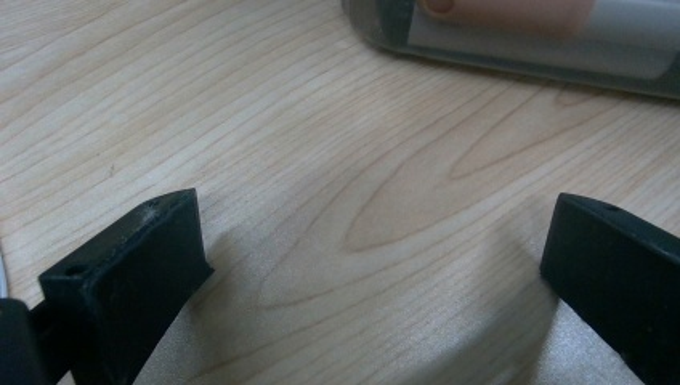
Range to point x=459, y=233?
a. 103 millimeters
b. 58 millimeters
a

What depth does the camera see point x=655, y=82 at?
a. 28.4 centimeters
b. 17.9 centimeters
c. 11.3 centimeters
c

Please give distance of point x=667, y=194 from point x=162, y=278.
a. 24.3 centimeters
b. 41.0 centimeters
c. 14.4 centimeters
c

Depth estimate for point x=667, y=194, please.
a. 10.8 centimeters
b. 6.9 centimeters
a

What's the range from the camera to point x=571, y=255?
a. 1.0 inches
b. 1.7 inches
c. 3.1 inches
c

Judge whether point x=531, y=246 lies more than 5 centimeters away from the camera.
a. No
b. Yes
b

